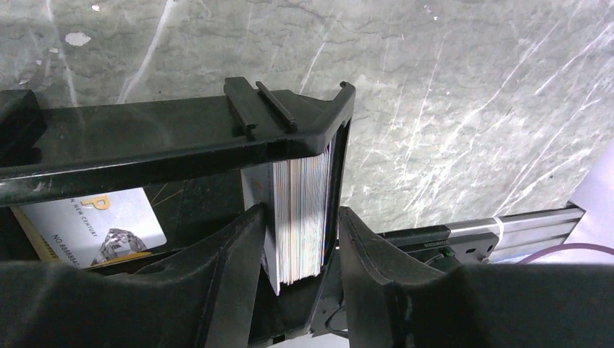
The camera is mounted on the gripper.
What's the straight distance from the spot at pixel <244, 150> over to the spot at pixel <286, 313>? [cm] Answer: 11.2
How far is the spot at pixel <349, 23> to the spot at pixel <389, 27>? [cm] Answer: 2.7
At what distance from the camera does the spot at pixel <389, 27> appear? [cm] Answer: 18.4
